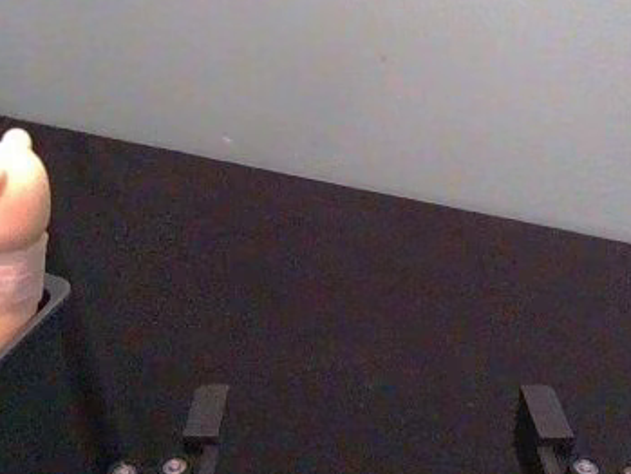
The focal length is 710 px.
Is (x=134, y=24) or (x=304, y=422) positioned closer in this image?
(x=304, y=422)

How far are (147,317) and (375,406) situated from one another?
0.116m

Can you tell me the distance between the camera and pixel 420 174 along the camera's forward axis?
1.440 feet

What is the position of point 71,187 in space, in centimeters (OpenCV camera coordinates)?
(-14.7, -3.1, 43.4)

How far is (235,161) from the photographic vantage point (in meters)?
0.482

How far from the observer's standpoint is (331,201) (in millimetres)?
428

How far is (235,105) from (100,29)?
10.3 centimetres

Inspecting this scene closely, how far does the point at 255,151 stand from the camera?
47.1 centimetres

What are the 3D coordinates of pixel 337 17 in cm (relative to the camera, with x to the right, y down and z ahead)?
(1.3, -12.7, 40.2)

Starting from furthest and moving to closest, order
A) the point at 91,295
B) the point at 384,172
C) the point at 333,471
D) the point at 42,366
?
the point at 384,172 → the point at 91,295 → the point at 333,471 → the point at 42,366

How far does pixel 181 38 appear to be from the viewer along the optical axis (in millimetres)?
444

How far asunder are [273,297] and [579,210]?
7.57 inches

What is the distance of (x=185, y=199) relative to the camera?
1.398 feet

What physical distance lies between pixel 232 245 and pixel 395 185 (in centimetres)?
11.8

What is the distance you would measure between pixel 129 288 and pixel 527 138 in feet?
0.765

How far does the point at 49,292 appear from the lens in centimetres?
16.6

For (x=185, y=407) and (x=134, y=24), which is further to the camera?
(x=134, y=24)

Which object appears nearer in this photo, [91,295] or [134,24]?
[91,295]

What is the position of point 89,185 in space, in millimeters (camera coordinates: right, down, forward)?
(-136, -32, 435)

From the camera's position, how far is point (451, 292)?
1.187 ft

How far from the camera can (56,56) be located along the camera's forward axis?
1.589 feet

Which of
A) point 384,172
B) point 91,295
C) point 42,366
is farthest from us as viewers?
point 384,172

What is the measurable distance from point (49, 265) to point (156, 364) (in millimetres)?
95
